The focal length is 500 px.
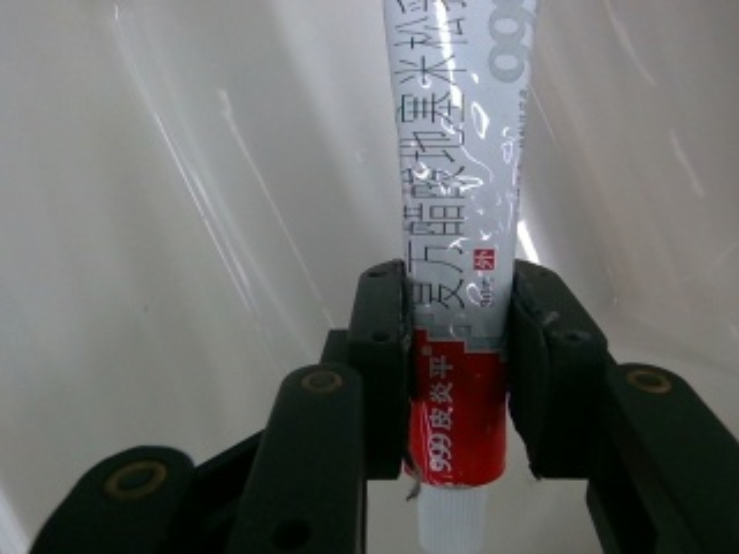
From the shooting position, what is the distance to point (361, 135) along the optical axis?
0.211 meters

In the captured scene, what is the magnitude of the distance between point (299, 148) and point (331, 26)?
52 millimetres

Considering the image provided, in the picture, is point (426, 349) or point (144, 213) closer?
point (426, 349)

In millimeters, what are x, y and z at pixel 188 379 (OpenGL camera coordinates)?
(-75, -43, -218)

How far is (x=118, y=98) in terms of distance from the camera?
0.720 feet

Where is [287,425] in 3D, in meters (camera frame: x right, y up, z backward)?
(-0.010, -0.018, -0.063)

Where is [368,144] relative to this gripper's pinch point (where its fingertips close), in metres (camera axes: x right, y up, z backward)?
(-0.019, 0.062, -0.100)

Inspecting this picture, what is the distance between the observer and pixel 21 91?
0.640 feet

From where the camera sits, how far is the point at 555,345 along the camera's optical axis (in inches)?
2.87

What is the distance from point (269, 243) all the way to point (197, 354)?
0.184 ft

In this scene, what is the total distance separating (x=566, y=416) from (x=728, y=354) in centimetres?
17.4

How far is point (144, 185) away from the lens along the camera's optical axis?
0.217 meters

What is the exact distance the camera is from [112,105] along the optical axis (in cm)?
21.7

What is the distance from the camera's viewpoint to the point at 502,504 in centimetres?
22.1

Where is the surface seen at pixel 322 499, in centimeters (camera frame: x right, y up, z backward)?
(-0.5, -2.3, -5.2)

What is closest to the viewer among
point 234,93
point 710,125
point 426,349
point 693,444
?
point 693,444

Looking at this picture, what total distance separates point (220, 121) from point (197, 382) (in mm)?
112

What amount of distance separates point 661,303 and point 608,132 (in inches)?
2.94

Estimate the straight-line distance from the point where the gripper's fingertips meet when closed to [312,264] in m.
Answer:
0.118

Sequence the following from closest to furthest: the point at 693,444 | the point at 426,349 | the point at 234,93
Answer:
the point at 693,444 → the point at 426,349 → the point at 234,93

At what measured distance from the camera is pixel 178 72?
22.1 centimetres

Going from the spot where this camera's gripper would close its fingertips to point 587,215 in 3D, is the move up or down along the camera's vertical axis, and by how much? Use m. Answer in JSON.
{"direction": "up", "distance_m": 0.032}

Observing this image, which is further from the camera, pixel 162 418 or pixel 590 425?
pixel 162 418

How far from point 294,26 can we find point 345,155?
5.7 centimetres

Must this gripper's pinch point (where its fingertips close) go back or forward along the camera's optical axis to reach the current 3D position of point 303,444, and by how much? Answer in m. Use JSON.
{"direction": "back", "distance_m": 0.051}

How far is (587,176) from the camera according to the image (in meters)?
0.198
